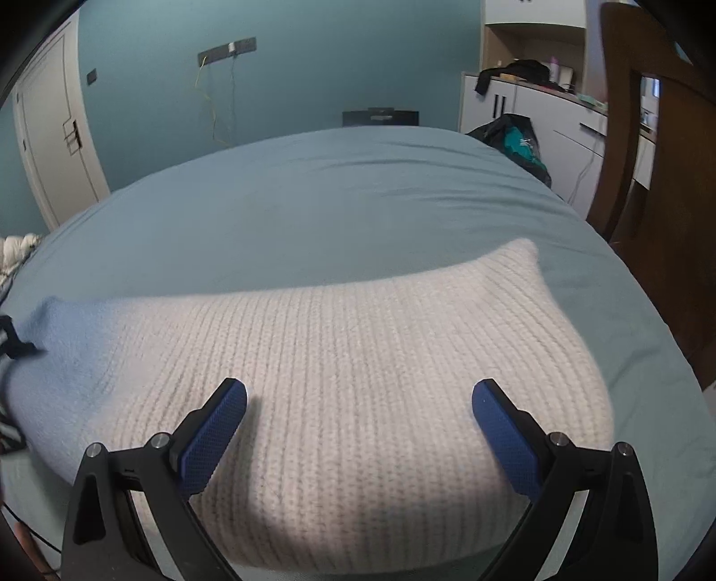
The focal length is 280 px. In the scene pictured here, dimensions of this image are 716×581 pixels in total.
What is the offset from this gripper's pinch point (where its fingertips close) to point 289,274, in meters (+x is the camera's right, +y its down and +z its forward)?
(-0.069, -0.068, 0.136)

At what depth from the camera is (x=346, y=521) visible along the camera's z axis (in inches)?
3.16

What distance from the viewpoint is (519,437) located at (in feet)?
0.224

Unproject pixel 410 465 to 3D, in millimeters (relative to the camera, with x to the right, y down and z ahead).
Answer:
(22, 67, 98)

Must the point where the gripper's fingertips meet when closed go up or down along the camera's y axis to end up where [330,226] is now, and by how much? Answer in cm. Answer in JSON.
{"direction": "up", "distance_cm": 13.1}

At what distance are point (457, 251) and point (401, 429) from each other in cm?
21.3

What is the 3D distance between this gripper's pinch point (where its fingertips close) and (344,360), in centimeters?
2.0

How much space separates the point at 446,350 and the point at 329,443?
0.083 metres

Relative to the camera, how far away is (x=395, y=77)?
1.120 metres

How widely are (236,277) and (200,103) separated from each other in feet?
4.768

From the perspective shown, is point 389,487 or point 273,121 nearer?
point 389,487

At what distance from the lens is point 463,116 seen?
1303 millimetres

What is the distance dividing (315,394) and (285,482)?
0.047 metres

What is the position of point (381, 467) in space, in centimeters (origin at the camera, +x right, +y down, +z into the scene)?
(1.0, 6.7, 9.8)

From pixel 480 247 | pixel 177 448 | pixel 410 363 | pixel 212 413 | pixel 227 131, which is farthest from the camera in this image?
pixel 227 131

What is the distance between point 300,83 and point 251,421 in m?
1.563

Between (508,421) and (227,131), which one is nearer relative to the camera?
(508,421)

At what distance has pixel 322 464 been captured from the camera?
0.327 ft

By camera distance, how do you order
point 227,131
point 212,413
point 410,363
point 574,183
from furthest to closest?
point 227,131 > point 574,183 > point 410,363 > point 212,413

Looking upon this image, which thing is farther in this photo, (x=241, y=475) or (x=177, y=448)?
(x=241, y=475)

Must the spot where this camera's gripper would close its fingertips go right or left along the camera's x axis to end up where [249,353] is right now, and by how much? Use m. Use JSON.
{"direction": "left", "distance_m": 0.063}

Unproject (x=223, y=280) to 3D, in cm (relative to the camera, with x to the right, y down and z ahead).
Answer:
(-14.4, -2.6, 26.7)

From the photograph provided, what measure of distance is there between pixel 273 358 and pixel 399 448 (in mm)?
83

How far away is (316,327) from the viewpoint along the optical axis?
16.4 centimetres

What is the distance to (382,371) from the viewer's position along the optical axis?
141mm

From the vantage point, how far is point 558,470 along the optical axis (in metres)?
0.048

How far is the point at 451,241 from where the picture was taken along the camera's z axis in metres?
0.285
